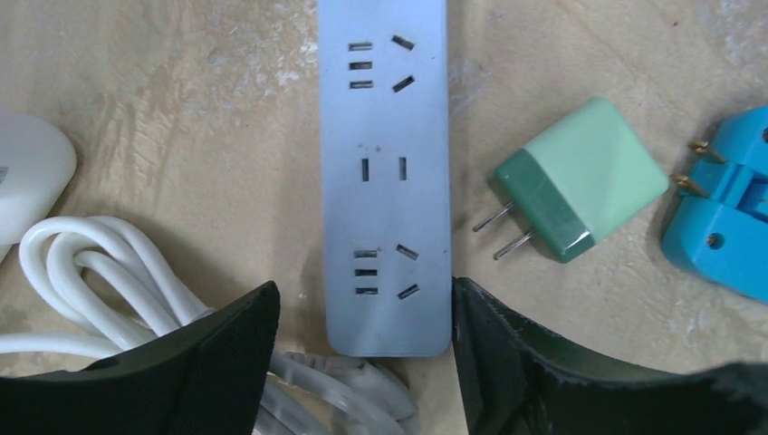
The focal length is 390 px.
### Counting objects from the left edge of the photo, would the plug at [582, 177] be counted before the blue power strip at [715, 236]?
Yes

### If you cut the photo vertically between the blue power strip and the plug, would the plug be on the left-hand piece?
Yes

